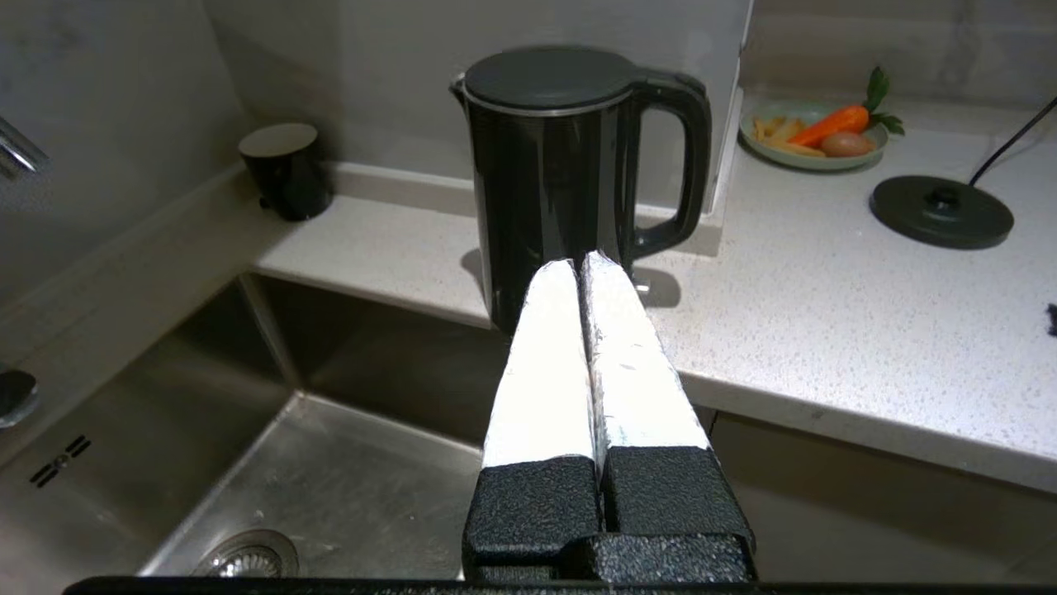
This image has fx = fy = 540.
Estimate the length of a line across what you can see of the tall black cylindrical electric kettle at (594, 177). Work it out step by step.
Actual size ≈ 18.3 cm
Edges: (477, 197), (709, 158)
Size in pixels = √((709 − 477)² + (197 − 158)²) = 235 px
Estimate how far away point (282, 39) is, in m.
0.607
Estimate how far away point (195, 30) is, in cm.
61.7
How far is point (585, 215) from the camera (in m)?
0.421
